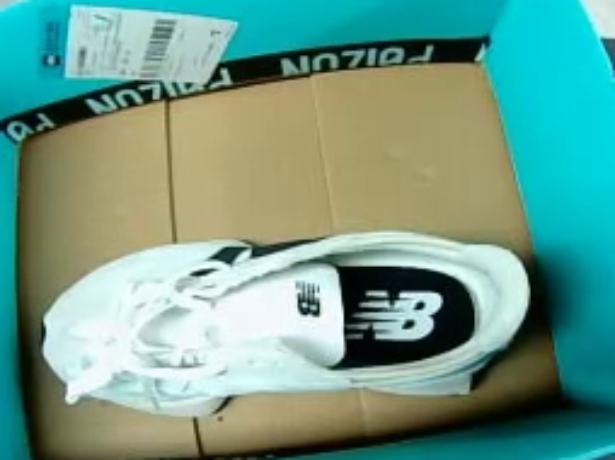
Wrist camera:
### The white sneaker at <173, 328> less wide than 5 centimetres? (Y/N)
N

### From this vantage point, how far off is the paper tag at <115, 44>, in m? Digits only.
0.278

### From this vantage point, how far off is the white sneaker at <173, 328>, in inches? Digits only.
10.1

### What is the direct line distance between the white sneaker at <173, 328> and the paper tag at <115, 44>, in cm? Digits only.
19.4

